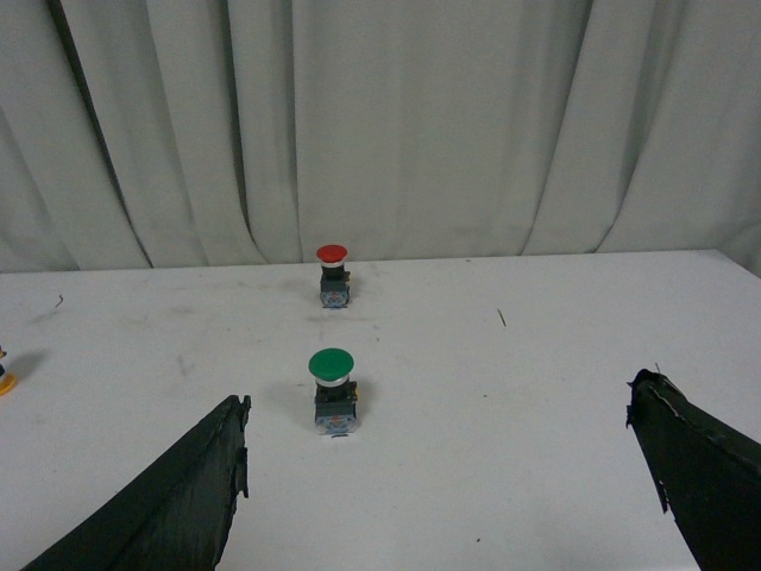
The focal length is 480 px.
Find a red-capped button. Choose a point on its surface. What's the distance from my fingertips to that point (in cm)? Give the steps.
Where the fingertips would meet: pixel (418, 397), depth ≈ 10.0 cm
Red-capped button: pixel (334, 252), depth ≈ 58.4 cm
Ahead = object depth − fingertip depth = 58.4 − 10.0 = 48.4 cm
Right of the fingertips ≈ -6.5 cm
Down from the fingertips ≈ -7.0 cm
Total distance = √(ahead² + right² + down²) = √(48.4² + (-6.5)² + (-7.0)²) = 49.3 cm
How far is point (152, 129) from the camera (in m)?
0.580
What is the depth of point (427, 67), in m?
0.555
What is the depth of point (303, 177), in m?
0.623
